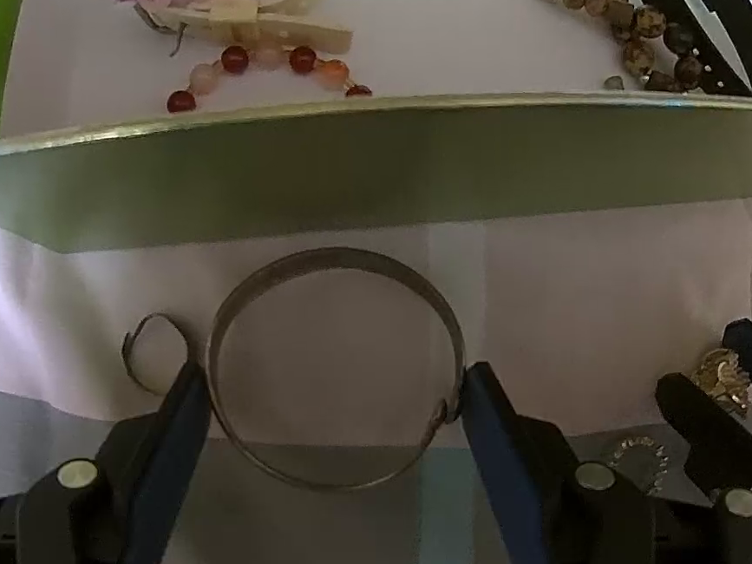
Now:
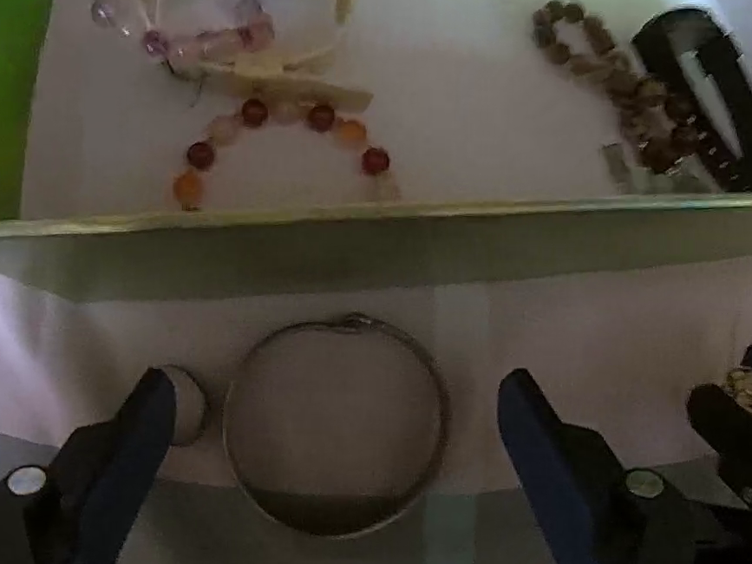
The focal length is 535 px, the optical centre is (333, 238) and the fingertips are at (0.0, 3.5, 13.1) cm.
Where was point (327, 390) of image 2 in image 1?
[317, 333]
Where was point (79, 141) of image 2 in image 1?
[63, 96]
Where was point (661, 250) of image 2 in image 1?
[667, 179]
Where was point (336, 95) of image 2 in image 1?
[315, 34]
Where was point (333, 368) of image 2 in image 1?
[322, 309]
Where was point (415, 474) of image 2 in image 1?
[412, 423]
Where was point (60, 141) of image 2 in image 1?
[41, 94]
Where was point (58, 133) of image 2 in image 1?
[39, 86]
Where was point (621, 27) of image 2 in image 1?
out of view
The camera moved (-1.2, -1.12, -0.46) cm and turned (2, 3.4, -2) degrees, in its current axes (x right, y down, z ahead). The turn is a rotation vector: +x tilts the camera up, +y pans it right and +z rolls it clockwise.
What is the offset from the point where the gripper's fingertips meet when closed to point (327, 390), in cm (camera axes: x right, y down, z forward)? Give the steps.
Match in image 1: (317, 333)
Lens distortion: small
Without the rotation = (317, 333) rotated by (-2, -3.4, 2) degrees = (281, 352)
Disparity in x = 281 - 327 = -46 px
Pixels from centre = 281 - 333 = -52 px
Depth = (focal length * move right - pixels from centre * move ahead) / disparity = (535 * (-1.2) - (-52) * (-0.46)) / (-46) = (-642 - 23.92) / (-46) = -665.92 / (-46) = 14.5 cm
Right of the camera = (x - centre x) * depth / focal length = (327 - 333) * 14.5 / 535 = -0.2 cm
Down from the camera = (y - centre y) * depth / focal length = (390 - 238) * 14.5 / 535 = 4.1 cm
From the fingertips = (right, down, depth) - fingertips = (-0.2, 4.1, 14.5) - (0.0, 3.5, 13.1) = (-0.2, 0.6, 1.4) cm
Between the fingers? maybe
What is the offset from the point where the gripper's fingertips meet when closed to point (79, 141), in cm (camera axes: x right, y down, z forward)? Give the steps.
Match in image 1: (63, 96)
Lens distortion: too large to triangulate
Depth: about 13.8 cm
Right of the camera: about -7.2 cm
Down from the camera: about -2.7 cm
From the fingertips = (right, down, depth) - fingertips = (-7.2, -2.7, 13.8) - (0.0, 3.5, 13.1) = (-7.2, -6.2, 0.7) cm
Between the fingers? no
